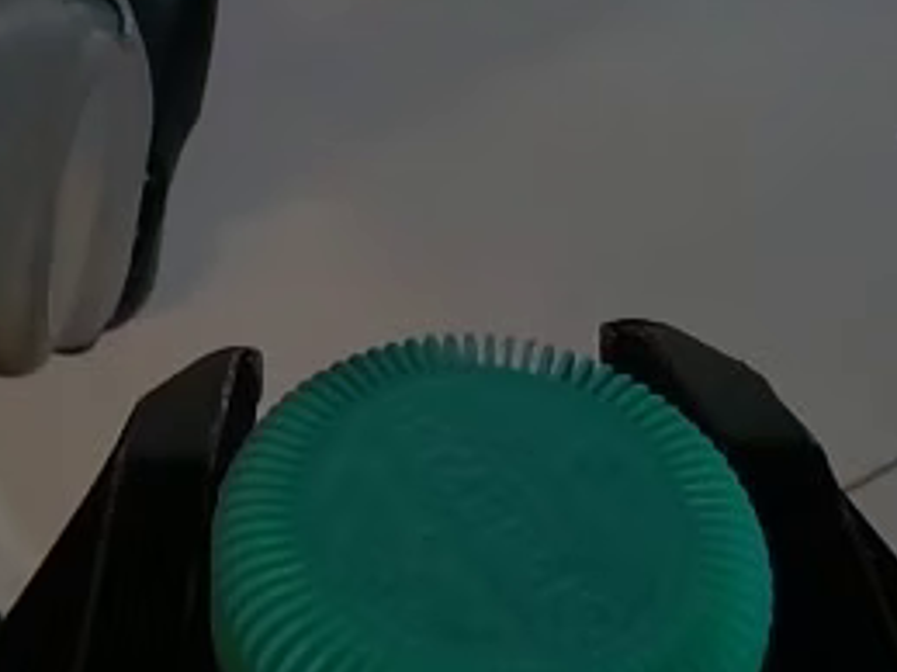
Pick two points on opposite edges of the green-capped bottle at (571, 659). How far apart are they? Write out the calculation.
Real size ~ 2.6 cm
Edge pixels: (216, 659), (763, 659)
Apparent size = 763 - 216 = 547 px
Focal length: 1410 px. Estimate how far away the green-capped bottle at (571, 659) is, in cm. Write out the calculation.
Distance = focal length * real size / apparent size = 1410 * 2.6 / 547 = 6.7 cm
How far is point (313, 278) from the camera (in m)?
0.640
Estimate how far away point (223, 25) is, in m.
0.618
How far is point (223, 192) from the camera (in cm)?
63.2
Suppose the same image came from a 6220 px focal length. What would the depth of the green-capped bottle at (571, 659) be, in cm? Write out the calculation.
Distance = focal length * real size / apparent size = 6220 * 2.6 / 547 = 29.6 cm
